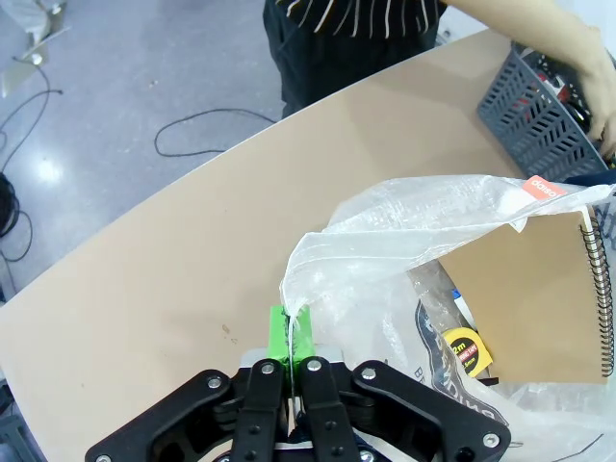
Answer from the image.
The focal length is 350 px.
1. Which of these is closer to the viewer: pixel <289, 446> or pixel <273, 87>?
Pixel <289, 446> is nearer.
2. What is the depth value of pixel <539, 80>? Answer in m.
I'd estimate 0.234m.
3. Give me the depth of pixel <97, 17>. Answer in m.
1.496m from the camera.
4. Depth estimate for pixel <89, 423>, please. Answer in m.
Around 0.303m.
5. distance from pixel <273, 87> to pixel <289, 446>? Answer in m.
Looks like 1.550m.
